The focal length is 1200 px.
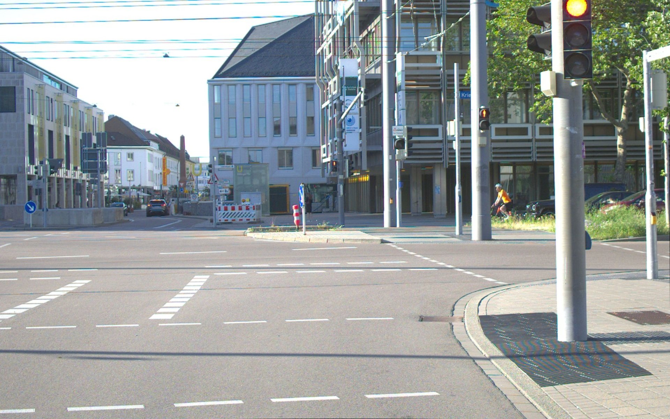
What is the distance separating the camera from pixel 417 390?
8.89 meters

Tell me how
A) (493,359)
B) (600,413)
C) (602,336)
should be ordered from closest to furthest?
(600,413), (493,359), (602,336)

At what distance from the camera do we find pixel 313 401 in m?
8.44

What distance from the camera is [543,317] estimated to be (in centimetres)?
1371

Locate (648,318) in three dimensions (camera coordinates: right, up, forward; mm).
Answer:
(3541, -1257, 13422)

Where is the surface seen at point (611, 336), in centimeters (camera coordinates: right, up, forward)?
(275, -129, 1181)

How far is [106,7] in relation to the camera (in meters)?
33.9

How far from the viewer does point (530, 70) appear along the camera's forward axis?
5822 centimetres

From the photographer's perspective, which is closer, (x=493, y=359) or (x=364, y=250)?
(x=493, y=359)

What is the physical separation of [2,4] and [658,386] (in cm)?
2810

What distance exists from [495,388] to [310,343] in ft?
9.71

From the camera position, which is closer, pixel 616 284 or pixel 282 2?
pixel 616 284

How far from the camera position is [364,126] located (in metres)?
66.9

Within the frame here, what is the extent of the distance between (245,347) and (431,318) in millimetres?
3162

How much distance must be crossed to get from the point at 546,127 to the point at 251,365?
2274 inches

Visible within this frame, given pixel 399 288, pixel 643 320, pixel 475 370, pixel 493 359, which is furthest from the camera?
pixel 399 288

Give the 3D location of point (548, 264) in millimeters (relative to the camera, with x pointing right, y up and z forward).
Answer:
(4098, -1115, 22680)

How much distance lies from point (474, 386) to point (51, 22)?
97.7 feet

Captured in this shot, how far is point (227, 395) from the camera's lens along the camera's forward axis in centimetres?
873

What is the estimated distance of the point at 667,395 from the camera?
335 inches

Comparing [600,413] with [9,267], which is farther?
[9,267]

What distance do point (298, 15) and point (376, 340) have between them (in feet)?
86.2

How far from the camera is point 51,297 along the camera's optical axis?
16592 millimetres
